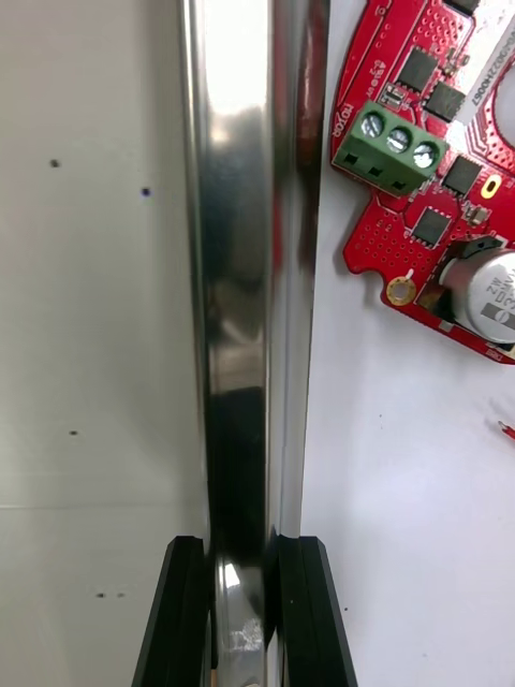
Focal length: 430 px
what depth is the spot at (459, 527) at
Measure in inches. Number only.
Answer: 5.2
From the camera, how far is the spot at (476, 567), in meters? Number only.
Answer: 0.140
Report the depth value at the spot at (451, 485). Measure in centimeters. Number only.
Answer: 12.6
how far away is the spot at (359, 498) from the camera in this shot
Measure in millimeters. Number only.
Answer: 126
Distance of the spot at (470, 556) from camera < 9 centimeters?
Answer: no
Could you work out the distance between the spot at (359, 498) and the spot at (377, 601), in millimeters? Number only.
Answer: 46
